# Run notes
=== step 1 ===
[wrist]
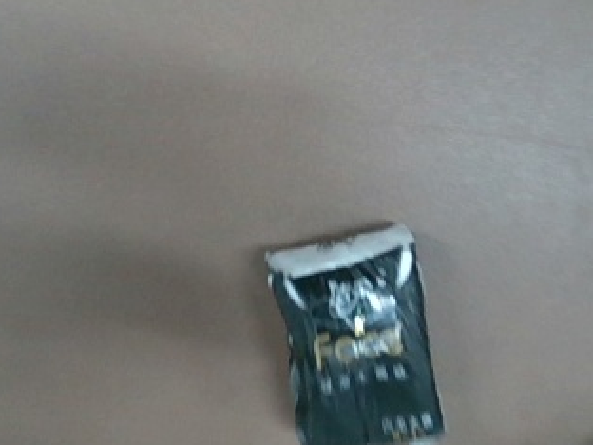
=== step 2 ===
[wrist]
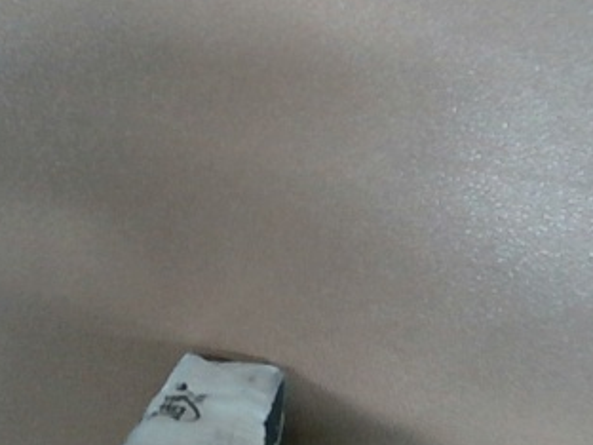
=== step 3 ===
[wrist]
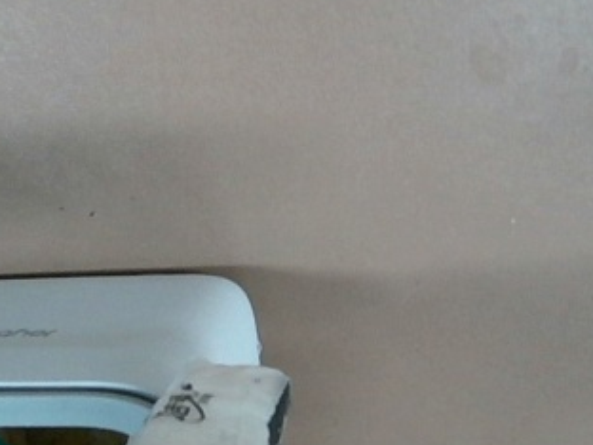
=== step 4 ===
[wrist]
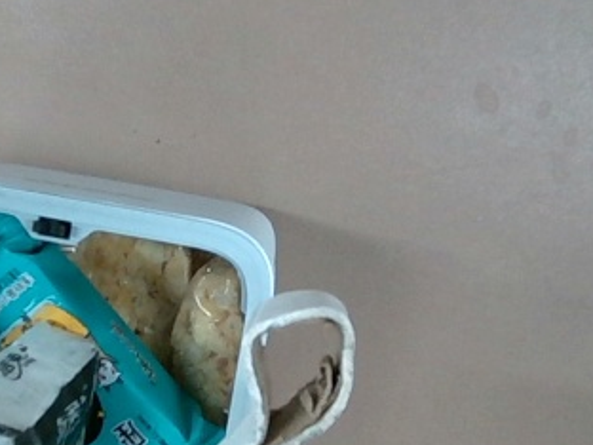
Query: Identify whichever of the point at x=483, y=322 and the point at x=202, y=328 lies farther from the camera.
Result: Measured from the camera, the farther of the point at x=483, y=322 and the point at x=202, y=328 is the point at x=483, y=322.
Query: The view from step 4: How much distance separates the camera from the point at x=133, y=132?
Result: Relative to the camera, the point at x=133, y=132 sits at a depth of 347 mm.
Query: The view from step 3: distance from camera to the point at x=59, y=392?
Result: The point at x=59, y=392 lies at roughly 156 mm from the camera.
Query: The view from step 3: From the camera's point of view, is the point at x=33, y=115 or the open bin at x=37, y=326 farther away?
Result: Comparing the open bin at x=37, y=326 with the point at x=33, y=115, the object at greater depth is the point at x=33, y=115.
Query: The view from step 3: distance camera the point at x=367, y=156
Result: Judging by eye, the point at x=367, y=156 is 265 mm from the camera.
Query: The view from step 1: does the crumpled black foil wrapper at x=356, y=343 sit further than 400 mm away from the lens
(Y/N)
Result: N.
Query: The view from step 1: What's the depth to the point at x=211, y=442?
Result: The point at x=211, y=442 lies at roughly 288 mm from the camera.
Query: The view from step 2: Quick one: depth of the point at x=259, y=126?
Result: The camera is separated from the point at x=259, y=126 by 150 mm.
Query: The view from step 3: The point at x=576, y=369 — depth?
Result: The camera sees the point at x=576, y=369 at a depth of 275 mm.
